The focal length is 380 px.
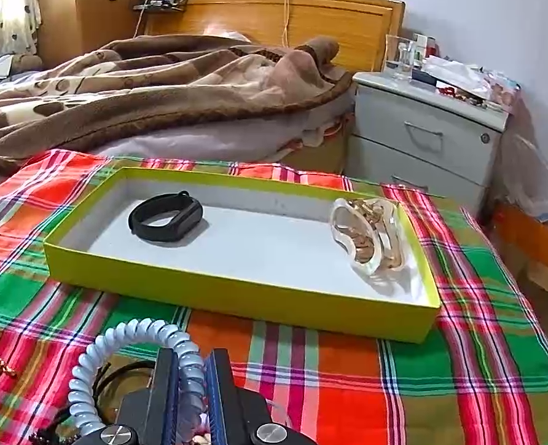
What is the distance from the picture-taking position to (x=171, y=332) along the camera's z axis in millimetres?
127

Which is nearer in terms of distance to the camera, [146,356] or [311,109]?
[146,356]

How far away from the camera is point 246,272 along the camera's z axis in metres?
0.281

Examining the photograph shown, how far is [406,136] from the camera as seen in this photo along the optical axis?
89.4 centimetres

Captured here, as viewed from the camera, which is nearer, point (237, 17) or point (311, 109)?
point (311, 109)

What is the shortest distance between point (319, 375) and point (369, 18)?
131.6 cm

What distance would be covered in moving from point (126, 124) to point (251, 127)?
25.2 centimetres

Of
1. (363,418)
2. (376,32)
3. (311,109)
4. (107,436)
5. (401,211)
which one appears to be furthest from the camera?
(376,32)

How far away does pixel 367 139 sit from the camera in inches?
37.94

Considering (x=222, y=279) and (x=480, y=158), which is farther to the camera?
(x=480, y=158)

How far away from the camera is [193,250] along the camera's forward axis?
29.7cm

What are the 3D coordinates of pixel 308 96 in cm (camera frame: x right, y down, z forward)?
(9.2, -29.9, 87.4)

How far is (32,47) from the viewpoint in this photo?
78.45 inches

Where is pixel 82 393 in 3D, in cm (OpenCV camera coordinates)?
(-6.5, 5.9, 11.0)

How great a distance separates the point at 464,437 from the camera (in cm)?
17.8

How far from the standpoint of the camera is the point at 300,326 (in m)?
0.240

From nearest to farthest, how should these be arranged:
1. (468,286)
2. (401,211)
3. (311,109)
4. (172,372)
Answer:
(172,372) → (468,286) → (401,211) → (311,109)

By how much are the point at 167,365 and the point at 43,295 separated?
190 mm

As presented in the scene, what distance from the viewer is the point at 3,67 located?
1.787m

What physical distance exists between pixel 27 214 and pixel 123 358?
0.732 feet

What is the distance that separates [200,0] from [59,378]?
1.923 m

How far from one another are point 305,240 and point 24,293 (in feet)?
0.767

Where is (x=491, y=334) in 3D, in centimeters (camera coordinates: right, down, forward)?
(17.7, 7.9, 25.5)
